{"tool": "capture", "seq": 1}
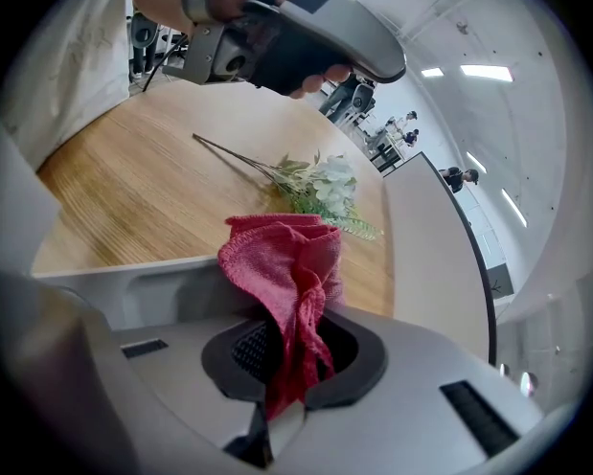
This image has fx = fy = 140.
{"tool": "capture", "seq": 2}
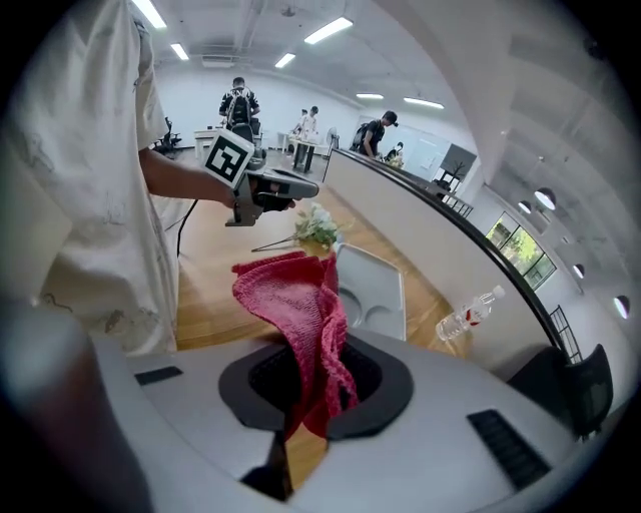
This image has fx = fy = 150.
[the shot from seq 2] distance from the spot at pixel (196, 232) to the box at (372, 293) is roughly 0.561 m
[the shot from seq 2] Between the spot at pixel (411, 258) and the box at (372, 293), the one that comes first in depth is the box at (372, 293).
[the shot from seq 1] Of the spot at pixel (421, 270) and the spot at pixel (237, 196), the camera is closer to the spot at pixel (237, 196).
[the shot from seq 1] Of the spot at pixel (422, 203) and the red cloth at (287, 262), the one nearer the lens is the red cloth at (287, 262).
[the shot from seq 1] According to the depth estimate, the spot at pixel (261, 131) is 0.281 m from the camera.
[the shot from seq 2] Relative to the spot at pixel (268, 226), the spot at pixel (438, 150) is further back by 2.777 m.
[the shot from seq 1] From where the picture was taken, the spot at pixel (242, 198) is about 0.212 m away.
